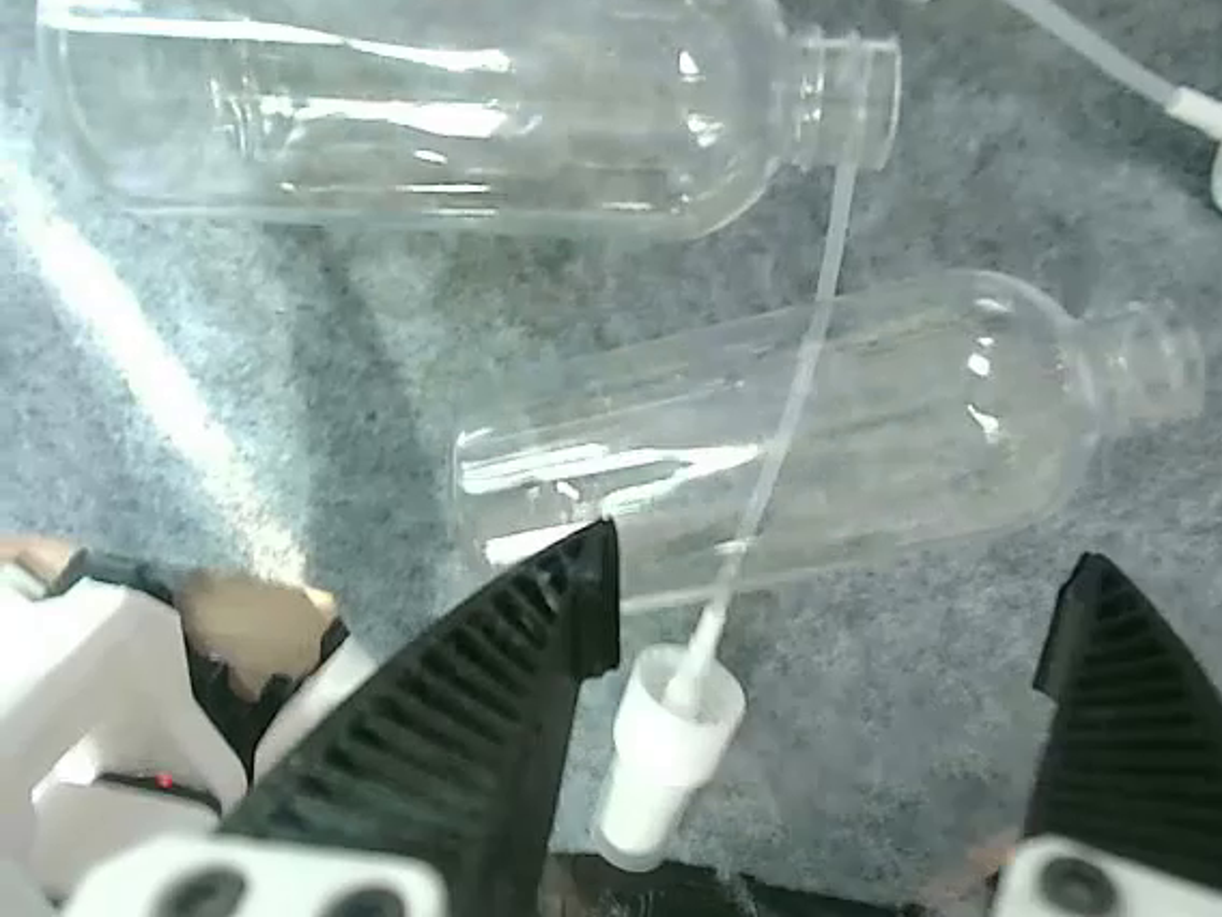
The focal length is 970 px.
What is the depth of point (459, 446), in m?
0.186
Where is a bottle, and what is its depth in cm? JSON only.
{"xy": [371, 72], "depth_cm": 16.3}
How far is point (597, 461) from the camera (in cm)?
18.5
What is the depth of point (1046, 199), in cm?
16.5
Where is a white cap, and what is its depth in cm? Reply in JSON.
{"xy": [672, 754], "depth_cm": 20.0}
